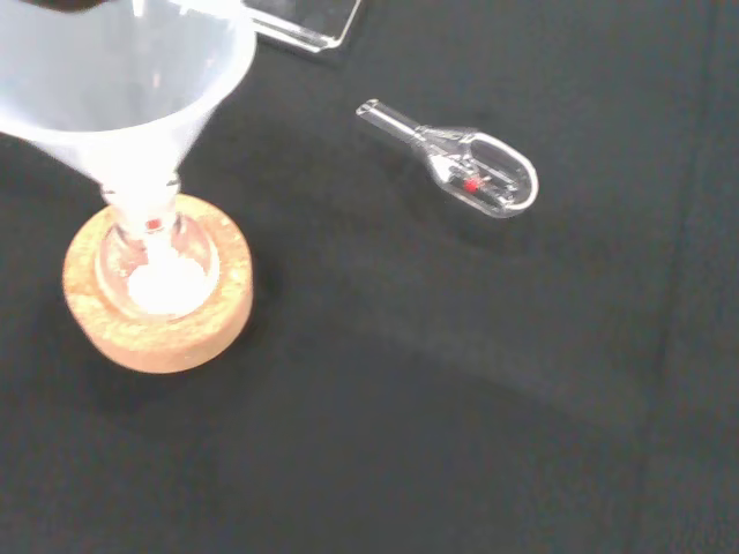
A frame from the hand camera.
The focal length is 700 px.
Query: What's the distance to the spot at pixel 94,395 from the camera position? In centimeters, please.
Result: 31.5 centimeters
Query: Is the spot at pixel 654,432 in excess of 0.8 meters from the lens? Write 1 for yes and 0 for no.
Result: 0
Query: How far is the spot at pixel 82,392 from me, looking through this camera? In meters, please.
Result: 0.315 meters
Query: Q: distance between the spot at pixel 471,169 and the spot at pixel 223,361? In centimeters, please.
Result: 16.5 centimeters
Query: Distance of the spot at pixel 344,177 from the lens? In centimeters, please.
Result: 38.2 centimeters
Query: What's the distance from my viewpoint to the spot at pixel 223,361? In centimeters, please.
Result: 33.0 centimeters
